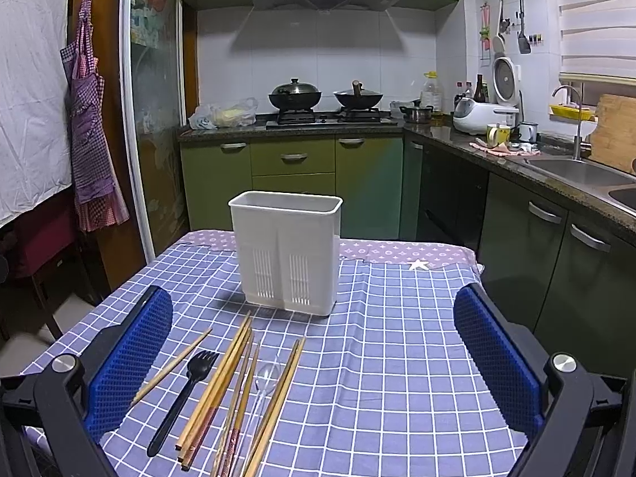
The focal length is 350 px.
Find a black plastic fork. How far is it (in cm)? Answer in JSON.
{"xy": [181, 393], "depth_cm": 31.9}
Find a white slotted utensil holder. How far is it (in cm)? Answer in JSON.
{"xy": [288, 252], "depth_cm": 44.4}
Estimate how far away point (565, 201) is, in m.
0.690
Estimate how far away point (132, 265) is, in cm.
147.6
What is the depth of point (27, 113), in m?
0.915
